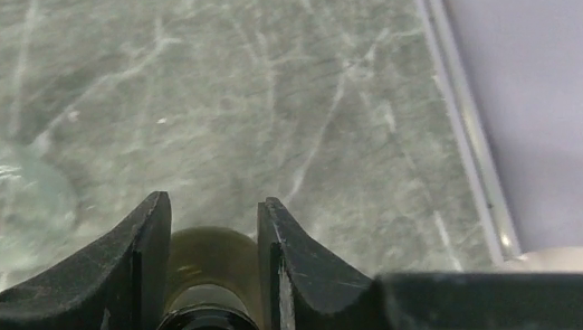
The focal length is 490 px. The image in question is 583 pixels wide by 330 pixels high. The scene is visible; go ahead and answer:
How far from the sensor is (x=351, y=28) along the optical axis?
47.2 centimetres

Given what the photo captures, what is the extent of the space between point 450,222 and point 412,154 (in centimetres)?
6.8

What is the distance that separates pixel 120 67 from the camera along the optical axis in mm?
417

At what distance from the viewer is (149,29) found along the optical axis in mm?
430

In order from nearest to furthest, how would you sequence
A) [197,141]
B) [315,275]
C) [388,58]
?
[315,275] < [197,141] < [388,58]

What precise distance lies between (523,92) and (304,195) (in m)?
0.219

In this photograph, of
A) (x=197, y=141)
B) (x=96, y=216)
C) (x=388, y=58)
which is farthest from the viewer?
(x=388, y=58)

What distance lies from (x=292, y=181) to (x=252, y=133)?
0.055 metres

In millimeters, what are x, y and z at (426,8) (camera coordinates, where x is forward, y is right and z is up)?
(497, 133, 157)

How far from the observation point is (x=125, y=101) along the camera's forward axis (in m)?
0.412

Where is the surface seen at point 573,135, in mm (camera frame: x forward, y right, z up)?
(415, 225, 24)

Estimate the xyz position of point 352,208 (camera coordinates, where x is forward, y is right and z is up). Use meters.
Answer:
(0.435, 0.052, -0.038)

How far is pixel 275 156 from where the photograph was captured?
1.412 ft

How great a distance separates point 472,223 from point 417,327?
0.448m

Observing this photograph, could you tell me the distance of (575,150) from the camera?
417 mm

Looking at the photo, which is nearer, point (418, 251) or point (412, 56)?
point (418, 251)

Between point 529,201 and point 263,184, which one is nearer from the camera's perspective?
point 263,184

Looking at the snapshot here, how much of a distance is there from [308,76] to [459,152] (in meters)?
0.156

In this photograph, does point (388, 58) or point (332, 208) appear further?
point (388, 58)

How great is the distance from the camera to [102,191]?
0.393 m

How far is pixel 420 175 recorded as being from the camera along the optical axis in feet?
1.492

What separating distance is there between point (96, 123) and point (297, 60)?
0.628 ft

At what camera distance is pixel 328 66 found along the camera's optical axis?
45.8 cm
